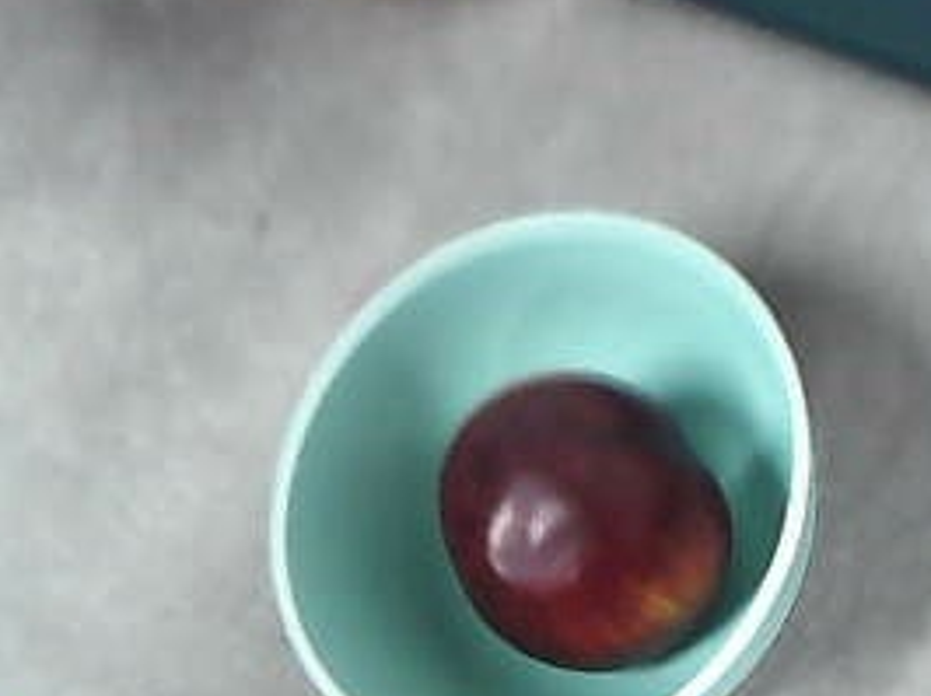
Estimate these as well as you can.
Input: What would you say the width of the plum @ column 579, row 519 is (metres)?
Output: 0.054 m
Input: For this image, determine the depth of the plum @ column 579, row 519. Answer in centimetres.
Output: 31.1 cm
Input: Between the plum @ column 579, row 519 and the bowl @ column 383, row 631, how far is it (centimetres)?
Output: 6.6 cm
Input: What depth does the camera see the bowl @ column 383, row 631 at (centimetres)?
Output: 35.1 cm
